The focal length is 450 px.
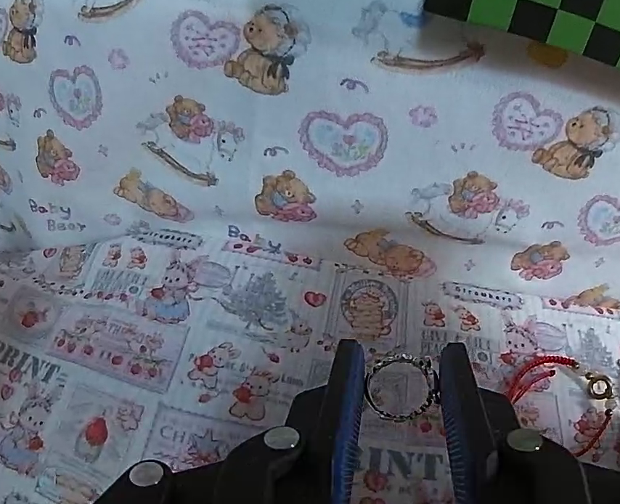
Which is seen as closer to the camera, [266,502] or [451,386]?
[266,502]

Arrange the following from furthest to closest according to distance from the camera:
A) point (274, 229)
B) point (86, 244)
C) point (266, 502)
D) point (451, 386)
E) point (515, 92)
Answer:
point (86, 244) → point (274, 229) → point (515, 92) → point (451, 386) → point (266, 502)

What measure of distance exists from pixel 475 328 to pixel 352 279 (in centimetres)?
6.6

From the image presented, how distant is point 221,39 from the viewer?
157 millimetres

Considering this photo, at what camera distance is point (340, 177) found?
0.631 ft

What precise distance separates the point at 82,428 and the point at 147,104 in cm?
14.1

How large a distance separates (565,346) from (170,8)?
0.238m

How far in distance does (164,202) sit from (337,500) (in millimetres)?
191

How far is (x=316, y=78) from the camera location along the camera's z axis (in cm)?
16.2

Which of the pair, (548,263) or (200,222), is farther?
(200,222)

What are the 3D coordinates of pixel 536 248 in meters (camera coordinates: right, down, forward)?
(0.110, -0.001, 0.199)

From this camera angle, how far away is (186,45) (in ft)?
0.527

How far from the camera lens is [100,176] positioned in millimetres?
218

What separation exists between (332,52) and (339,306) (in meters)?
0.115

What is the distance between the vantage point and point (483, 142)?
0.536 ft

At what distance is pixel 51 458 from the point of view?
5.95 inches

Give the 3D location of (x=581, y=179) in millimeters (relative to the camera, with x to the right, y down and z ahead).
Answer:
(115, -31, 164)

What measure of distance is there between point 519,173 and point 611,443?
0.440 feet

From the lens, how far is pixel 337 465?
0.073 meters

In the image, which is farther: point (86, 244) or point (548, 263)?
point (86, 244)

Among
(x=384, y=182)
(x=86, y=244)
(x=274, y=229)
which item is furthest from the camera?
(x=86, y=244)

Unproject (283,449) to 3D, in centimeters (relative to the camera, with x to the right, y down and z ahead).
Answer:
(-0.6, 3.5, 7.5)

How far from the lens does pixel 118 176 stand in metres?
0.218
